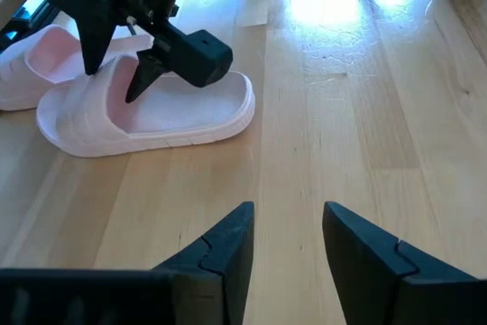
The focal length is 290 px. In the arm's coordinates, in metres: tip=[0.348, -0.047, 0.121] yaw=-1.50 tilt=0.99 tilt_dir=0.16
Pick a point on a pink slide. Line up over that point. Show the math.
Pink slide: at (180, 114)
Spot straight below the gripper: (293, 297)
Error right in the picture ~ -0.115 m
Error up in the picture ~ 0.198 m
Picture right, in the arm's axes = (cos(yaw), sin(yaw)) = (cos(-1.50), sin(-1.50)) = (0.071, -0.997)
Picture up, in the arm's axes = (-sin(yaw), cos(yaw)) = (0.997, 0.071)
Move = error right * picture right + error up * picture up = -0.115 * (0.071, -0.997) + 0.198 * (0.997, 0.071) = (0.189, 0.129) m
Goal = tip + move = (0.348, -0.047) + (0.189, 0.129) = (0.537, 0.082) m
Length of the move = sqrt(0.189**2 + 0.129**2) = 0.229 m
Already lined up (within 0.02 m)? 0.229 >= 0.02, so no
